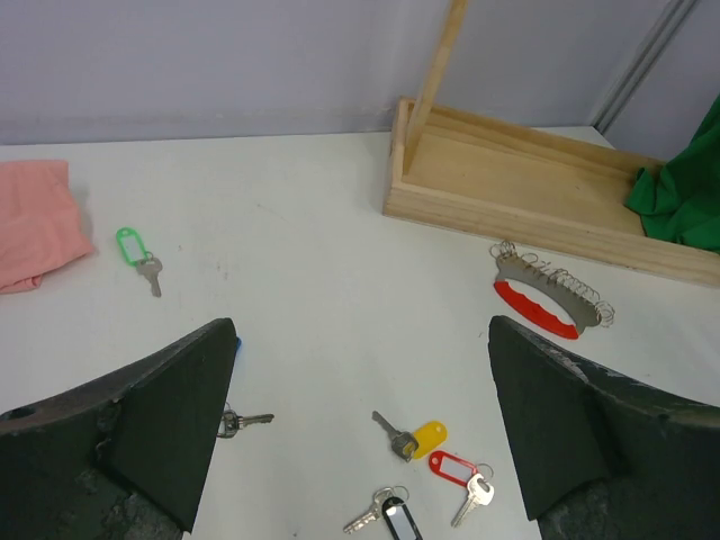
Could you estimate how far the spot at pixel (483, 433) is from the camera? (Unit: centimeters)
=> 43.1 cm
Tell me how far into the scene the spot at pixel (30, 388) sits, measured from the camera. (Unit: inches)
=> 14.7 in
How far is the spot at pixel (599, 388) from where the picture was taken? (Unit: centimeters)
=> 8.6 cm
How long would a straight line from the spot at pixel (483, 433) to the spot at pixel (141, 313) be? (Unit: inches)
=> 14.2 in
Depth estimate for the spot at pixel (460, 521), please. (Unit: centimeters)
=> 37.4 cm
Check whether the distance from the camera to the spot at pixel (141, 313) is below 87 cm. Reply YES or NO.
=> YES
